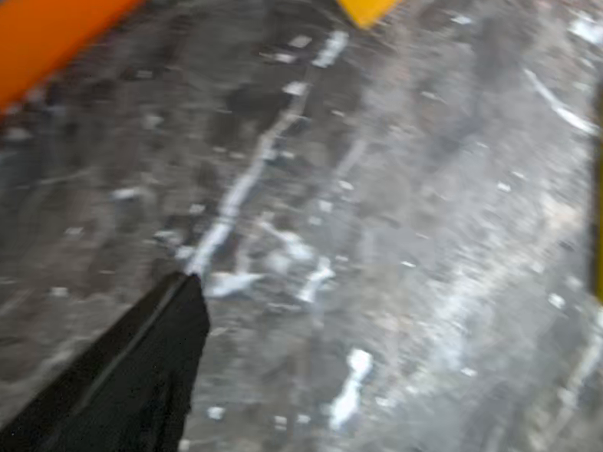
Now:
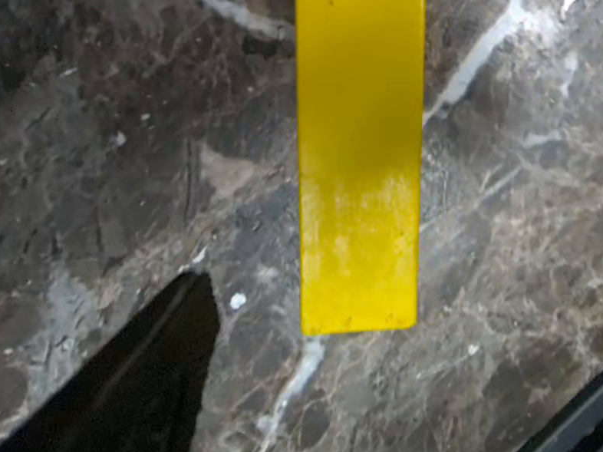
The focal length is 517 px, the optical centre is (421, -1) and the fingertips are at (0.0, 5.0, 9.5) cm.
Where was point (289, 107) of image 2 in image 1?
[594, 174]
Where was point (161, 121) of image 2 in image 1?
[526, 178]
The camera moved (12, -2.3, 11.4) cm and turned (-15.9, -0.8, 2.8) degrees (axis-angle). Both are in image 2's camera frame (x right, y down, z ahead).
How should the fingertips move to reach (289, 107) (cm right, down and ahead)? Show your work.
Match in image 1: (594, 174)
Lens distortion: small
With the camera's turn undone = (594, 174) rotated by (15.9, 0.8, -2.8) degrees = (598, 17)
Shift in x = 598 - 289 = 309 px
Pixels from centre = 598 - 421 = 177 px
Depth = (focal length * move right - pixels from centre * move ahead) / shift = (517 * 12 - 177 * 11.4) / 309 = (6204 - 2017.8) / 309 = 4186.2 / 309 = 13.5 cm
Right of the camera ≈ -3.4 cm
Down from the camera ≈ 2.6 cm
Offset = (right, down, depth) - fingertips = (-3.4, 2.6, 13.5) - (0.0, 5.0, 9.5) = (-3.4, -2.4, 4.0) cm
Is that point where the fingertips would close? no
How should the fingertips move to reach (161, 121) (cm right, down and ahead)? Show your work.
Match in image 1: (526, 178)
Lens distortion: small
With the camera's turn undone = (526, 178) rotated by (15.9, 0.8, -2.8) degrees = (533, 23)
Shift in x = 533 - 161 = 372 px
Pixels from centre = 533 - 421 = 112 px
Depth = (focal length * move right - pixels from centre * move ahead) / shift = (517 * 12 - 112 * 11.4) / 372 = (6204 - 1276.8) / 372 = 4927.2 / 372 = 13.2 cm
Right of the camera ≈ -6.6 cm
Down from the camera ≈ 2.9 cm
Offset = (right, down, depth) - fingertips = (-6.6, 2.9, 13.2) - (0.0, 5.0, 9.5) = (-6.6, -2.1, 3.7) cm
Is that point where the fingertips would close? no
